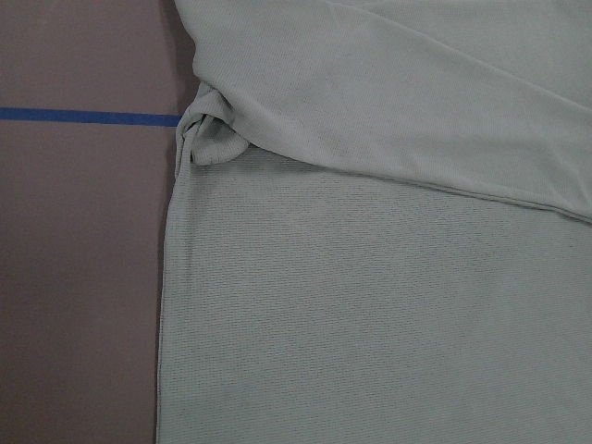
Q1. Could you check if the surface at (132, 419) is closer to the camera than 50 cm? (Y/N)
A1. Y

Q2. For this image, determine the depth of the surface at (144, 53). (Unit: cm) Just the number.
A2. 36.0

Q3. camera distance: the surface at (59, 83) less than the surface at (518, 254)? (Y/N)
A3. Y

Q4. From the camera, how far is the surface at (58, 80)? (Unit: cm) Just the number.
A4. 33.8

